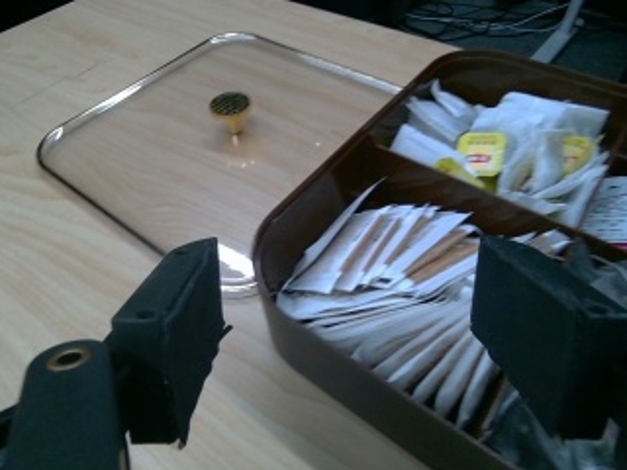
**Who is nearer to the camera, point (582, 267) or point (63, 328)?**
Point (582, 267)

**Please compute the straight-line distance between point (63, 328) and point (51, 275).**
4.3 cm

**Checking: how far is point (67, 253) from my camera right now?**
28.0 cm

**Which is further off, point (424, 44) or point (187, 165)?**
Point (424, 44)

**What's the distance from my viewpoint to point (626, 247)?**
22.4 cm

**In this picture, how far from the camera is point (51, 275)?**
26.9 cm

